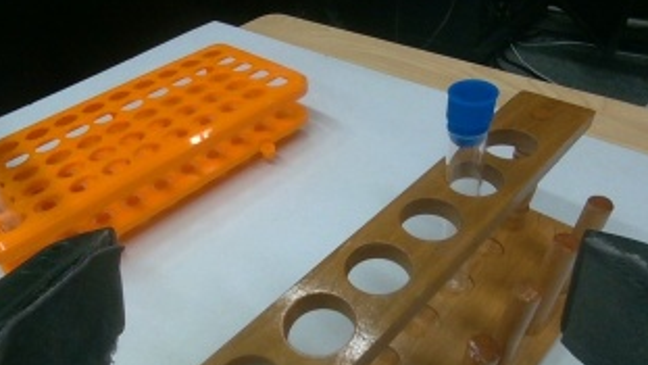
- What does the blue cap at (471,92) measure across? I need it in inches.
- 0.6 inches.
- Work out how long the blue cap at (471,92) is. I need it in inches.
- 0.9 inches.
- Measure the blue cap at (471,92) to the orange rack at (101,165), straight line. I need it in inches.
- 9.0 inches.
